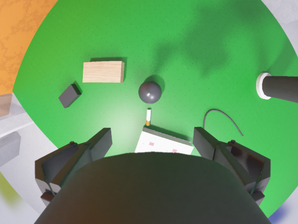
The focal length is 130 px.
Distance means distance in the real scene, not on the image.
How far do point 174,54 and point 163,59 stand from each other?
32 millimetres

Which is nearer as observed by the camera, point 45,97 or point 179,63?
point 179,63

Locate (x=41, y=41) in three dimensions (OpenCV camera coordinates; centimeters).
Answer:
(-39.3, -25.7, 31.0)

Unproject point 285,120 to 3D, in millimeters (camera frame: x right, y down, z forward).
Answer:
(592, 39, 341)

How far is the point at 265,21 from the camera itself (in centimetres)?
26.4

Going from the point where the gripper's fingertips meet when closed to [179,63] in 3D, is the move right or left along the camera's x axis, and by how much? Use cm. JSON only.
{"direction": "right", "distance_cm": 7.5}

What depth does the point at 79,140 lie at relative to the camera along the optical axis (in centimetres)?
37.8

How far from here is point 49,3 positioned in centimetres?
25.4

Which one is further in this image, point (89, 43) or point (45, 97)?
point (45, 97)

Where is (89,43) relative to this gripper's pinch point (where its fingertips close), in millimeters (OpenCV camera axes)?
(-174, -226, 163)

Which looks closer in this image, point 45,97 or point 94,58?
point 94,58

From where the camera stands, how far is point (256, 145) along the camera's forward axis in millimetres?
365

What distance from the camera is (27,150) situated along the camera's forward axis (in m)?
1.43

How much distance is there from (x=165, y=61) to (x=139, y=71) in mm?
73

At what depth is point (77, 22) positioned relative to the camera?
299 mm

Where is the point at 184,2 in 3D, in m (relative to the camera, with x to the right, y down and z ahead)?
(0.105, -0.322, 0.280)

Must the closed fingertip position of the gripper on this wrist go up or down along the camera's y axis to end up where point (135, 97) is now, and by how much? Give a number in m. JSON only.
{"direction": "up", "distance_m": 0.068}

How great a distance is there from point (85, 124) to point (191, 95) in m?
0.32

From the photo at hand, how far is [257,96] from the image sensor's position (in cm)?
32.8

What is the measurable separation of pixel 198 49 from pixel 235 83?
15.4cm

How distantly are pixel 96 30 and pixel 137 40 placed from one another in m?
0.13

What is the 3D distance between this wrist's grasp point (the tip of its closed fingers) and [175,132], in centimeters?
22.3

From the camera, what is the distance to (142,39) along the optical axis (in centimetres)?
31.1

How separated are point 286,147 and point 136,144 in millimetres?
717

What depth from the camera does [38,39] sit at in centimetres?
30.8
